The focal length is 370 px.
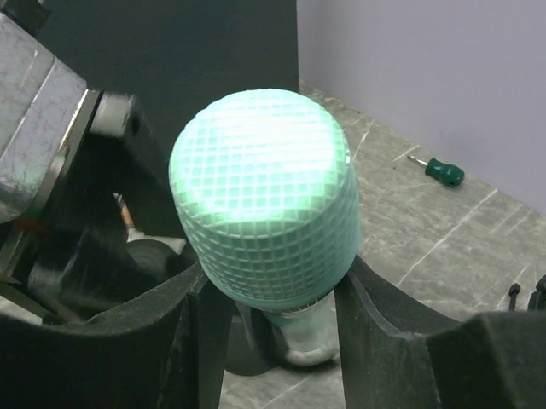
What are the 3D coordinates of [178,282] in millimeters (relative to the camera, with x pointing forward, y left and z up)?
(101, 25, -21)

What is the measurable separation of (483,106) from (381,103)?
0.17m

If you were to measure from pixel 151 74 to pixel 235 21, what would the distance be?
0.13 metres

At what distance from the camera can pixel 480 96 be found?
511 millimetres

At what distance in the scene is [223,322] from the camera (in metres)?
0.12

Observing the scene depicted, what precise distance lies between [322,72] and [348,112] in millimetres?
87

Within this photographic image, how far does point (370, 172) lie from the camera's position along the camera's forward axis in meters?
0.61

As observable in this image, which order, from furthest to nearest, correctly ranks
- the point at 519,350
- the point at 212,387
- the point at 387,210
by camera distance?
the point at 387,210, the point at 212,387, the point at 519,350

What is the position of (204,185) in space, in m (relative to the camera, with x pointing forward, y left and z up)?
(0.071, 0.013, 0.004)

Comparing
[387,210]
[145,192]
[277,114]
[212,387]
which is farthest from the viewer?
[387,210]

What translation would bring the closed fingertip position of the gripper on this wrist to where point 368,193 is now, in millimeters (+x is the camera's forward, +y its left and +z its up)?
(437, -150, 35)

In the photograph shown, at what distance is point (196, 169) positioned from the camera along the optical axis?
0.07 m

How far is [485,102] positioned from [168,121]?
1.493 ft

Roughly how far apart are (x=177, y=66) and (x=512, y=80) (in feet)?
1.46

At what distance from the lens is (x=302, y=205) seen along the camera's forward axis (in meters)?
0.07

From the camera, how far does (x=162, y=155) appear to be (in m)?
0.18

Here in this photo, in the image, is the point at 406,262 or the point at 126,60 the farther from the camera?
the point at 406,262

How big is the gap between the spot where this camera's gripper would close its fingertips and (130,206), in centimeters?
9.4

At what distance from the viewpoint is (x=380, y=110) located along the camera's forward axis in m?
0.64

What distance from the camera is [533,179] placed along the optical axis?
1.788 ft

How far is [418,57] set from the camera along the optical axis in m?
0.53

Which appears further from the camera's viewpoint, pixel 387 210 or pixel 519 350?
pixel 387 210

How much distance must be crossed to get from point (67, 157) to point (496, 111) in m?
0.56

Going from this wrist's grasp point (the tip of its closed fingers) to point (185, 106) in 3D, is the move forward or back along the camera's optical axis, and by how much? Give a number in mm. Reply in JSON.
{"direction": "forward", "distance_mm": 374}

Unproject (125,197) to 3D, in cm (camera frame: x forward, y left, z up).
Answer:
(19.0, 7.3, 0.4)

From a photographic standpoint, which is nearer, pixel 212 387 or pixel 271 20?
pixel 212 387

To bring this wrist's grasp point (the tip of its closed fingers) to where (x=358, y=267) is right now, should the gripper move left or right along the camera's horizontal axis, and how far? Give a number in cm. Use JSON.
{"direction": "right", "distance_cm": 2.1}
